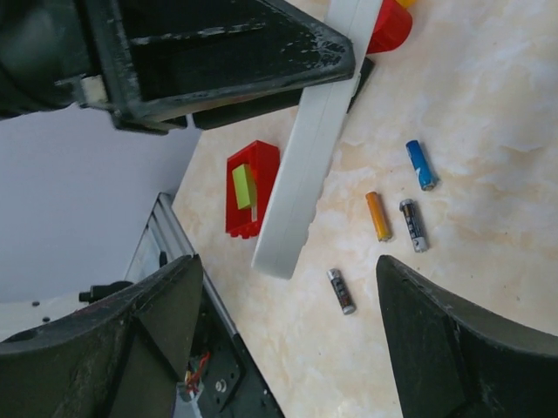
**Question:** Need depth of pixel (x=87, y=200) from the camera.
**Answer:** 0.656 m

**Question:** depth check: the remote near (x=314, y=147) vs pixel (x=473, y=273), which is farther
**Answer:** pixel (x=473, y=273)

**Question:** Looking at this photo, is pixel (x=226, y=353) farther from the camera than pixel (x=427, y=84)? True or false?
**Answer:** true

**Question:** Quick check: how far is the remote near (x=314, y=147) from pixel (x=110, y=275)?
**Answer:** 0.708 m

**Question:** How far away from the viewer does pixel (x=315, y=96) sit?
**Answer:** 0.147 m

